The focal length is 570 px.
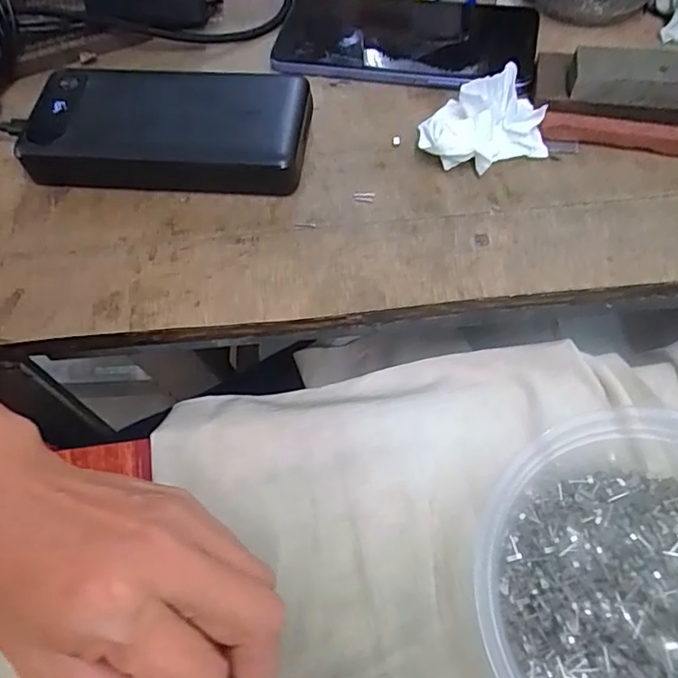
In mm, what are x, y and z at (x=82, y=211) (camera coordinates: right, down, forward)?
(-142, -71, 317)

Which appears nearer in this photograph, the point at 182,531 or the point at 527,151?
the point at 182,531

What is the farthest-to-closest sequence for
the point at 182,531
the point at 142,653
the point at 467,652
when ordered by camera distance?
the point at 467,652 → the point at 182,531 → the point at 142,653

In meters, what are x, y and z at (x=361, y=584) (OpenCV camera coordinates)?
(0.009, 0.105, 0.244)

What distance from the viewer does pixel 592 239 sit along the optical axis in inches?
11.50

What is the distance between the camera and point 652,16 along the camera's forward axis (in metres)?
0.365

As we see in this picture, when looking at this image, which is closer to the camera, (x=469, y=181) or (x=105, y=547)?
(x=105, y=547)

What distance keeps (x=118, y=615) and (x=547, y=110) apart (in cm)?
30.5

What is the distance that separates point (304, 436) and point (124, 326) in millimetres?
103

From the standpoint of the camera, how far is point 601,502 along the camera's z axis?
0.767ft

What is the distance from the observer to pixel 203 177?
309 mm

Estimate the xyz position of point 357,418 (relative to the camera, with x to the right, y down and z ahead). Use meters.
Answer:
(0.009, 0.040, 0.287)

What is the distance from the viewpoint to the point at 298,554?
0.251 meters

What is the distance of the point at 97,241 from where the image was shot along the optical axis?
0.304m

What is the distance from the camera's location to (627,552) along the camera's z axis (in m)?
0.221

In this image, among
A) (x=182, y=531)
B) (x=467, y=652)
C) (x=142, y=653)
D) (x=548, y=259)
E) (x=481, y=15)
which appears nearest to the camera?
(x=142, y=653)

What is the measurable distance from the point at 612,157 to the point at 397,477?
0.694 ft

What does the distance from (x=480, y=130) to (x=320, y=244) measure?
0.340 ft

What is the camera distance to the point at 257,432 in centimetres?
28.6

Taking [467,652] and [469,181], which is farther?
[469,181]

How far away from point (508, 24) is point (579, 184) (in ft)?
0.583

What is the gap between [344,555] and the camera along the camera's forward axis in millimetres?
250

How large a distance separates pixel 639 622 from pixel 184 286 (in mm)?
244
